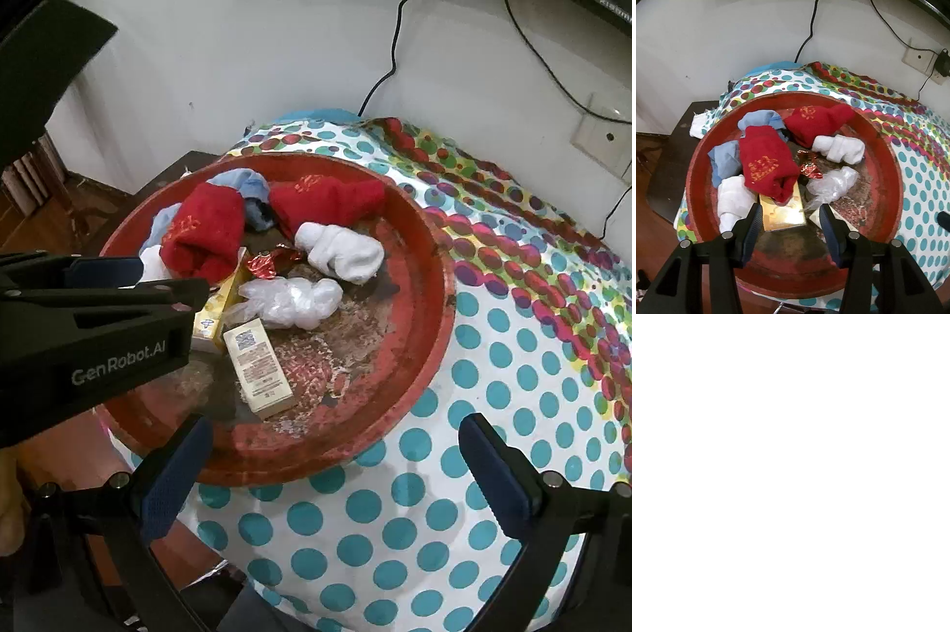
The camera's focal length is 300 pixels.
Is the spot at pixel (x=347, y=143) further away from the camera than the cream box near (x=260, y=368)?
yes

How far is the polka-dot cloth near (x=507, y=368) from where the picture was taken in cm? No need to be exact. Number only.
21

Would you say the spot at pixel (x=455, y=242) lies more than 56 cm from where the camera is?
no

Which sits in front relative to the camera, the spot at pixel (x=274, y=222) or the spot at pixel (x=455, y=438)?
spot at pixel (x=455, y=438)

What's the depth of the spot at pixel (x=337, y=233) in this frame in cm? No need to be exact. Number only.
23

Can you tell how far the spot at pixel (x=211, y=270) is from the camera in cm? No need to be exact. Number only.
21

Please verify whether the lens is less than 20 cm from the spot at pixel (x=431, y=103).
no

